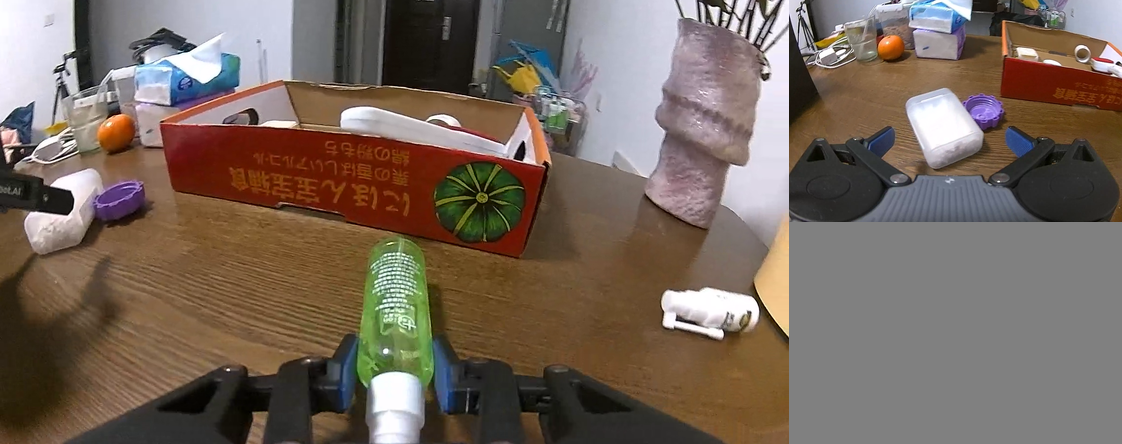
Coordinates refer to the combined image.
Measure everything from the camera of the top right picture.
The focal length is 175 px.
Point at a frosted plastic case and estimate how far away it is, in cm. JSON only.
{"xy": [943, 129], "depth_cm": 17.4}
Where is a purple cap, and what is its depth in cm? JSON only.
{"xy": [983, 111], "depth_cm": 22.3}
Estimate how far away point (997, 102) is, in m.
0.224
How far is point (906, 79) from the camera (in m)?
0.322
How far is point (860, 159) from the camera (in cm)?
7.0
